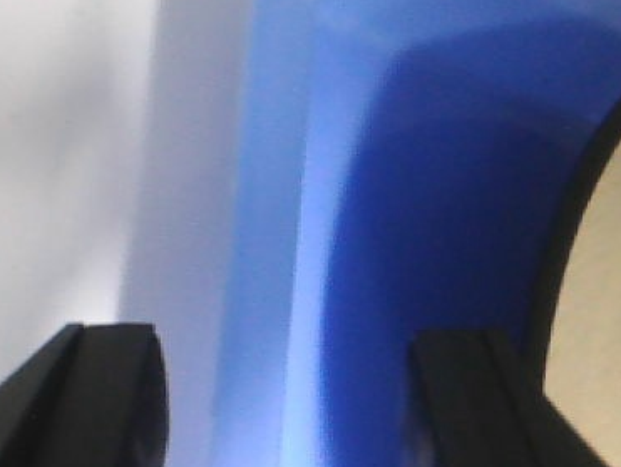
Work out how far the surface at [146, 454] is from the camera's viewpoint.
About 3.9 in
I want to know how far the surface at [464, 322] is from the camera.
About 8.9 in
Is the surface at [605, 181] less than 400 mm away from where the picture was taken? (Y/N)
Y
